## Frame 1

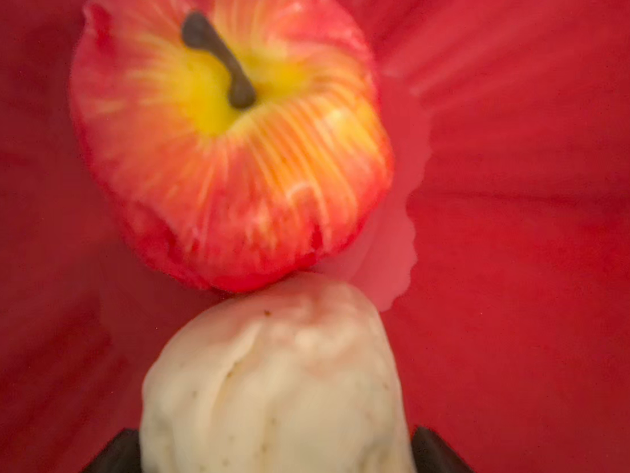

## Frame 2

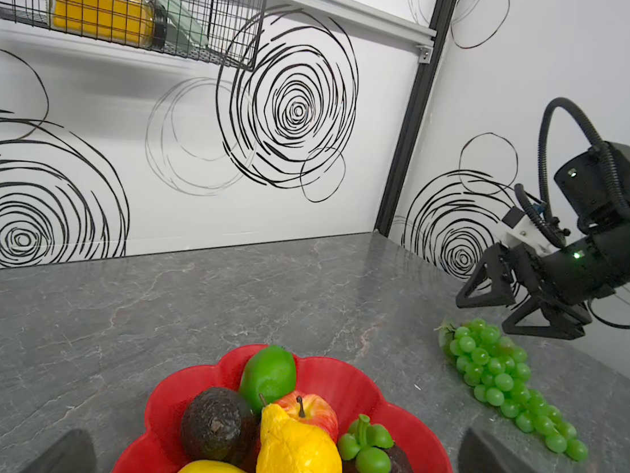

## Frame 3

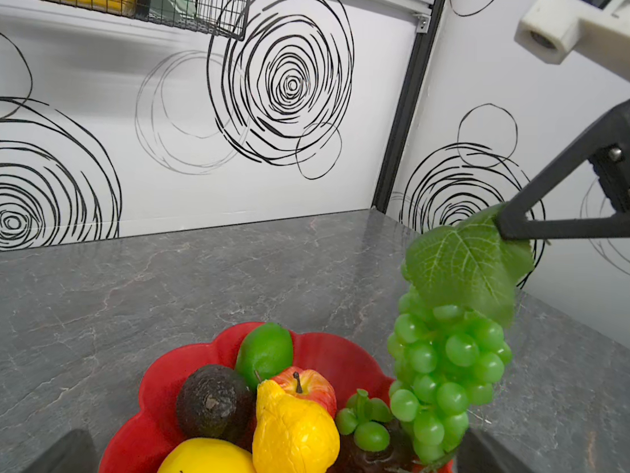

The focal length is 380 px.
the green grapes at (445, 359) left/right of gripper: Right.
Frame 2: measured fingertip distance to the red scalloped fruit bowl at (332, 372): 312 millimeters.
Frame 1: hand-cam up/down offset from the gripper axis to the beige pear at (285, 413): 29 millimeters up.
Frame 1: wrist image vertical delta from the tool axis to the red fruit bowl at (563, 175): 51 millimeters up.
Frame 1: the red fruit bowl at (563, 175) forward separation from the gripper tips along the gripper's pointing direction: 43 millimeters.
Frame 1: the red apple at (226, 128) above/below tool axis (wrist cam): 72 millimeters up.
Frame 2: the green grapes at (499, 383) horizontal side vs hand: Right.
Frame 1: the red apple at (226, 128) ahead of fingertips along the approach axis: 5 millimeters.
